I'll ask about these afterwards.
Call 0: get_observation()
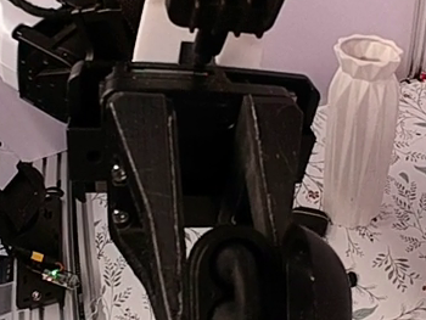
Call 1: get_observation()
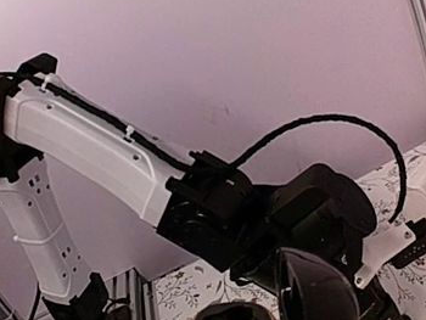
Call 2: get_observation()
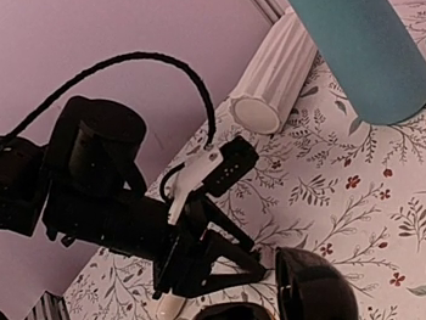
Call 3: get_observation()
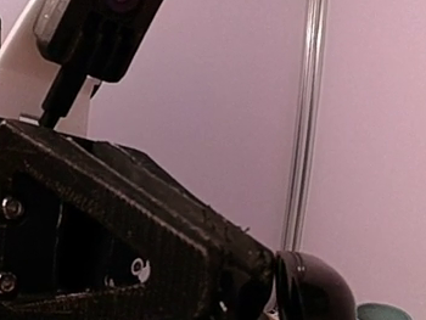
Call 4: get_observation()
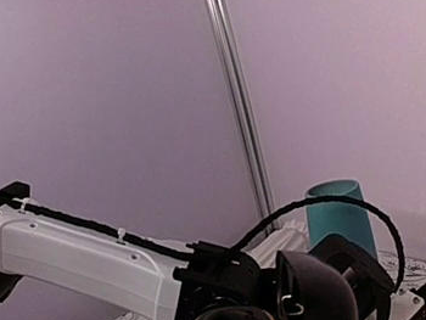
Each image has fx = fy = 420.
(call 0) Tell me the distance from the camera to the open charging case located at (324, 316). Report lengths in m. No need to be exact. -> roughly 0.09 meters
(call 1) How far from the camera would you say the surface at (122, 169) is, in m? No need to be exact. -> roughly 0.35 meters
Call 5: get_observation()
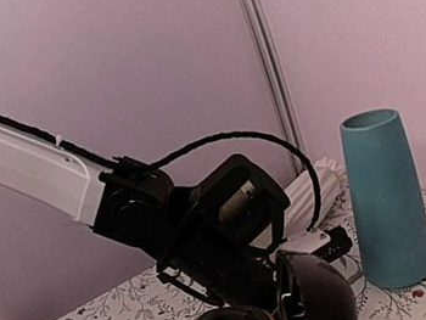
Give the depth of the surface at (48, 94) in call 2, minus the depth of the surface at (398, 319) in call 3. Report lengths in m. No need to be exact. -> 0.29 meters
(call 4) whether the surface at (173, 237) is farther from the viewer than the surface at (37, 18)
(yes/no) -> yes
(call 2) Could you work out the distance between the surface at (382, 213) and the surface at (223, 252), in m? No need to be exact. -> roughly 0.15 meters
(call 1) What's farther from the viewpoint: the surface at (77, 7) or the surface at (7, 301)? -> the surface at (7, 301)
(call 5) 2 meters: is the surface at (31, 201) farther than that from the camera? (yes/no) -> no
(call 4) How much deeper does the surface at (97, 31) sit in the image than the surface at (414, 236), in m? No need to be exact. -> roughly 0.13 meters
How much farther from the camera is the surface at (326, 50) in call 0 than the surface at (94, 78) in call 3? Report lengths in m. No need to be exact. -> 0.60 meters
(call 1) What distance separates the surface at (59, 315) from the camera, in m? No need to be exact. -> roughly 0.51 meters
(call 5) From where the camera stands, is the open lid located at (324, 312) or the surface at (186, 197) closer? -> the open lid located at (324, 312)
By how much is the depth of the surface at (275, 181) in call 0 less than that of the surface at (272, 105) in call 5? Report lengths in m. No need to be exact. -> 0.80 meters
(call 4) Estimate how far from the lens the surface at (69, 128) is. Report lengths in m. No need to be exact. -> roughly 0.77 meters
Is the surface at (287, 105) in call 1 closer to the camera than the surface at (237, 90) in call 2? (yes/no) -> no
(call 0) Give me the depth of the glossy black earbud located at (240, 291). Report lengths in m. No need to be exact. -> roughly 0.09 meters
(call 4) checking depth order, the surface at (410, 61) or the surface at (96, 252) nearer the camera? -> the surface at (96, 252)
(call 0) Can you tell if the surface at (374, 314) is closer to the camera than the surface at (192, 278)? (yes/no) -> no
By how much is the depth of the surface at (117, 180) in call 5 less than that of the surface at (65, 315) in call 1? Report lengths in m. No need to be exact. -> 0.15 meters
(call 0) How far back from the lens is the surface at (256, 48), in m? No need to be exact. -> roughly 0.16 meters
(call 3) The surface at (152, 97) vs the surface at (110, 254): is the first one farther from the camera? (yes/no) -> yes
